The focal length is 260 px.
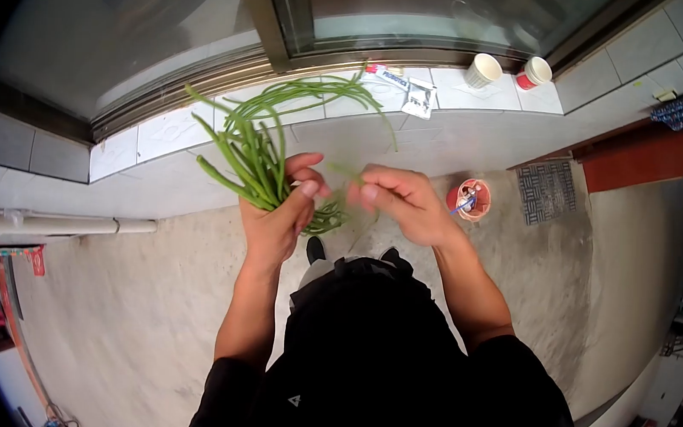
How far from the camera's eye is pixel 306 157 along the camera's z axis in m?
0.265

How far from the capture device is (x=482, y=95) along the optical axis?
0.523 meters

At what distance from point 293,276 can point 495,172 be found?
141.7 cm

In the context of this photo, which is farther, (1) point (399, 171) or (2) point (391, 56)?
(2) point (391, 56)

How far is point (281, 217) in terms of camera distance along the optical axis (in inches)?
10.22

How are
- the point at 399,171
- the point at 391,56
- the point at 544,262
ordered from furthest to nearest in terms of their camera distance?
the point at 544,262 → the point at 391,56 → the point at 399,171

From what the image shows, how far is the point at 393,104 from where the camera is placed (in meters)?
0.518

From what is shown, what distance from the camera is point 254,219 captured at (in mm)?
270

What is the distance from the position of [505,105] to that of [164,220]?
204.6 centimetres

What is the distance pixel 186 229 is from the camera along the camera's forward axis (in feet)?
5.417

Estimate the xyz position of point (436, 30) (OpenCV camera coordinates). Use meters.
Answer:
(0.228, -0.454, 0.501)

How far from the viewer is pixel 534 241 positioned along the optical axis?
1.547 metres

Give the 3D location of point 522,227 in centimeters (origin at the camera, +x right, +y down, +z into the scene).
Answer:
(128.6, 10.0, 154.6)

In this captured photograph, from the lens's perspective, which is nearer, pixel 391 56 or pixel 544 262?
pixel 391 56

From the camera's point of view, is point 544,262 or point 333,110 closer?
point 333,110

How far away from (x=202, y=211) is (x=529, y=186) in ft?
7.913

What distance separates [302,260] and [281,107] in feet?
3.563

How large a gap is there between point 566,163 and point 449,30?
191.3 centimetres

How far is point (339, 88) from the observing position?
0.503 m

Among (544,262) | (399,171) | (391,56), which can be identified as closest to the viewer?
(399,171)

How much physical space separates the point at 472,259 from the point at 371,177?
175 millimetres

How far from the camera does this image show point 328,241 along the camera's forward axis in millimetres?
1542

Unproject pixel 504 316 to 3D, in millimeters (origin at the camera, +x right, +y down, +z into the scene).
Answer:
(258, 167, 335)
